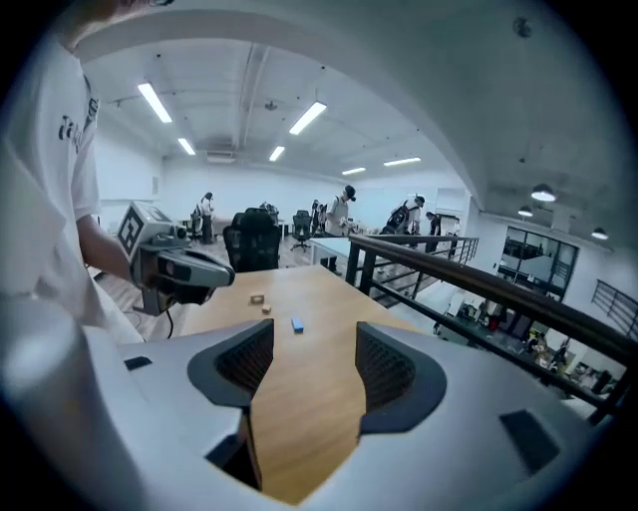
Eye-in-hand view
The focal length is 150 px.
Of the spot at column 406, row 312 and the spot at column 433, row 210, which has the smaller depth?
the spot at column 406, row 312
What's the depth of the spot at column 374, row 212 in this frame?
5.6 m
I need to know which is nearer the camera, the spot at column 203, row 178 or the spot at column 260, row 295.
the spot at column 260, row 295
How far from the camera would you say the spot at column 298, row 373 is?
0.3 m
